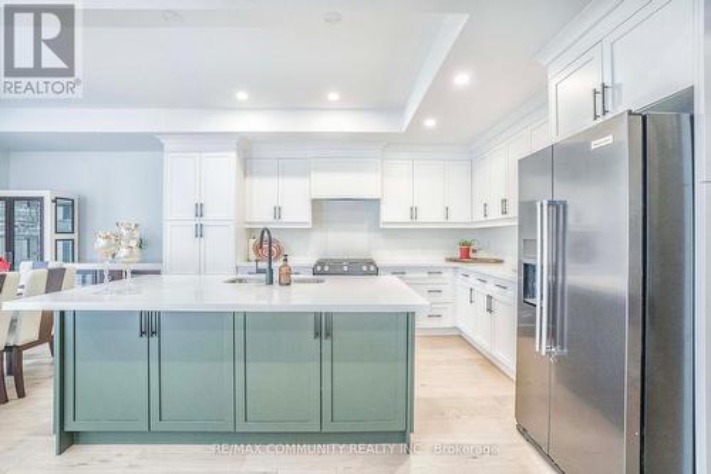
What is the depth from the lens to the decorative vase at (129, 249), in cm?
236.1
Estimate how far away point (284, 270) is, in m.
2.648
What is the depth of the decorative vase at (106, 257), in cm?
232.0
